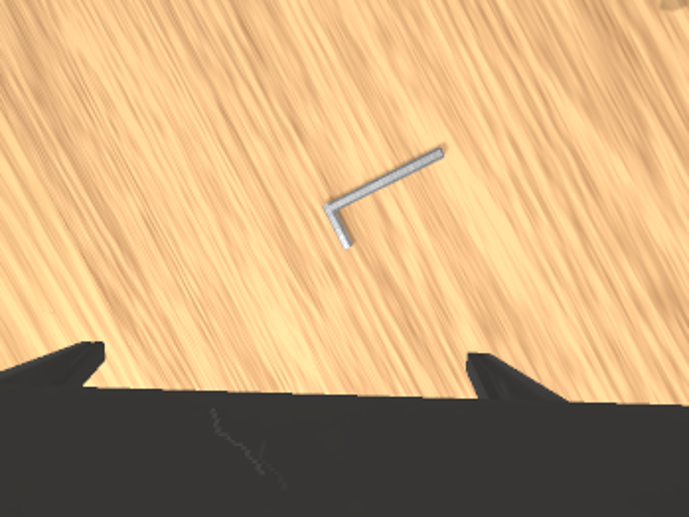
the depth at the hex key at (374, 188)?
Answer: Close to 20.2 cm.
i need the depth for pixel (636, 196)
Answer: Roughly 17.9 cm from the viewpoint.
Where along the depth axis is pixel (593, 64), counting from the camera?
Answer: Looks like 17.2 cm.
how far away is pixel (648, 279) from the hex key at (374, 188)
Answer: Straight line: 10.5 cm.
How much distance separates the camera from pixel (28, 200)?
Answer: Around 26.5 cm.
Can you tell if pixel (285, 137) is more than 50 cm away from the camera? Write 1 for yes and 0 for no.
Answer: 0
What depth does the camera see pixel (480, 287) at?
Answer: It's about 20.4 cm away.
